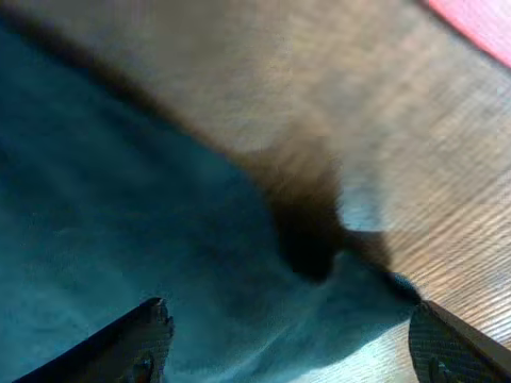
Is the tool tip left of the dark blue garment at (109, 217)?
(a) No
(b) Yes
a
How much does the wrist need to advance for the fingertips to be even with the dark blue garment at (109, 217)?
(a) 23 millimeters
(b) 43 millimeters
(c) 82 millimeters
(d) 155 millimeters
a
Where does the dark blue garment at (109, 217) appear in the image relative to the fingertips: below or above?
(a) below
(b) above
b
